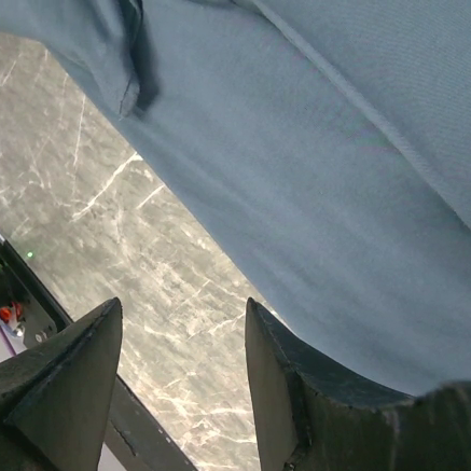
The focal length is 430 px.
How much more must the gripper move forward for its fingers to be level with the blue-grey cloth at (345, 140)? 0.089 meters
Sideways move to line up with the blue-grey cloth at (345, 140), please. 0.075 meters right
